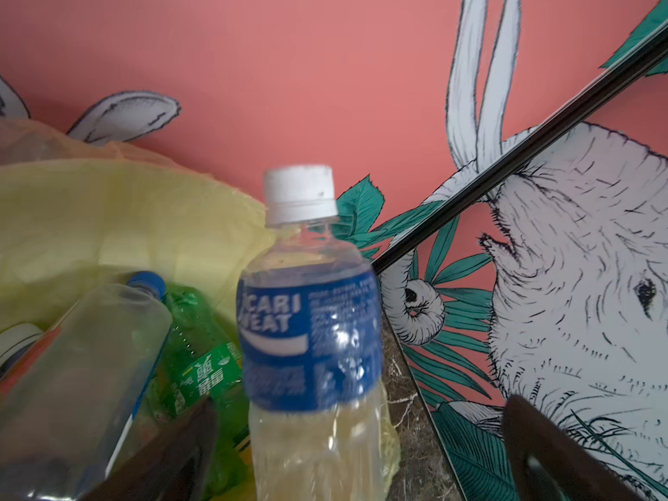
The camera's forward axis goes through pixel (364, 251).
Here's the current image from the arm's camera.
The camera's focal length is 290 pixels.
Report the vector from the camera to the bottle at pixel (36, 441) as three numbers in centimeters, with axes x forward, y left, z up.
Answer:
[14.1, 15.6, -9.0]
